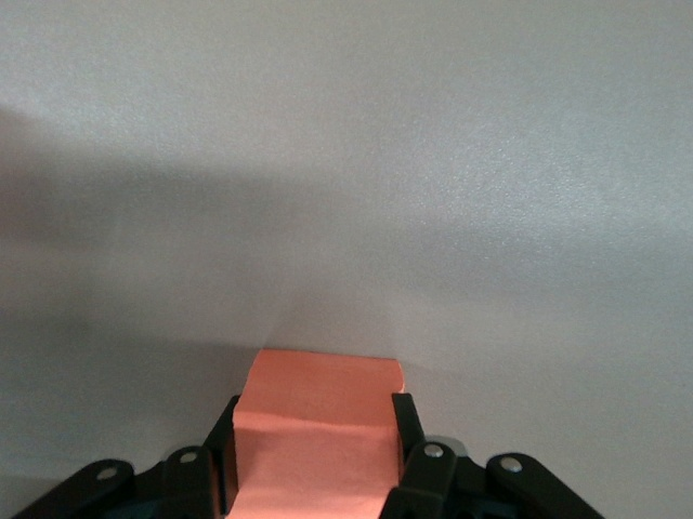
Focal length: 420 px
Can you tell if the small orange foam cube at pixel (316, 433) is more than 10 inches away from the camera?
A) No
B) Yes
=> A
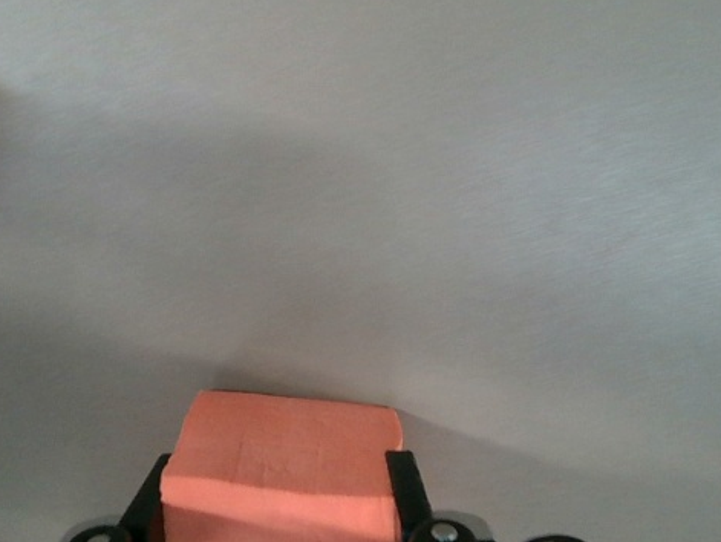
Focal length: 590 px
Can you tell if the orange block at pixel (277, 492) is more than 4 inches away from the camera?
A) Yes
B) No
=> A
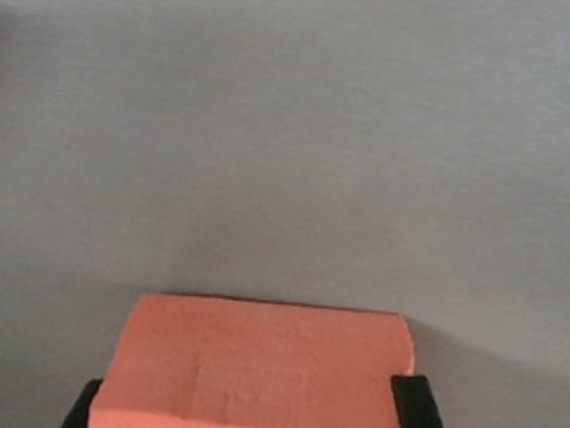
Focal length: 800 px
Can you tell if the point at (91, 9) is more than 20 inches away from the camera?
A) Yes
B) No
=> B
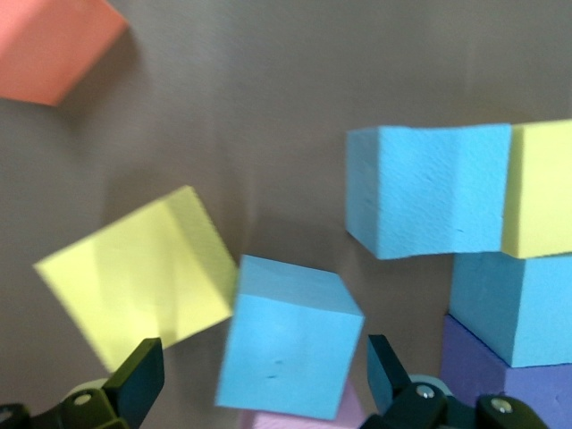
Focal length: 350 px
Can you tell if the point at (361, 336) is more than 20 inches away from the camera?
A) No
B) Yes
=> A
